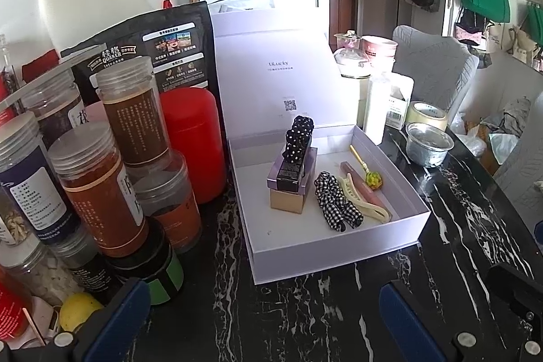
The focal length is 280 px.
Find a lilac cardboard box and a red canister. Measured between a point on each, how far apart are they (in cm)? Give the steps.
Lilac cardboard box: pixel (274, 59), depth ≈ 45.3 cm
Red canister: pixel (189, 108), depth ≈ 31.6 cm
Difference across the image ≈ 17.9 cm
Depth difference = 45.3 − 31.6 = 13.7 cm
Straight-line distance = √(difference across the image² + depth difference²) = √(17.9² + 13.7²) = 22.5 cm
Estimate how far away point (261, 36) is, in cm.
46.1
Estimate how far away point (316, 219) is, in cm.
36.6
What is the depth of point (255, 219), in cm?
37.2
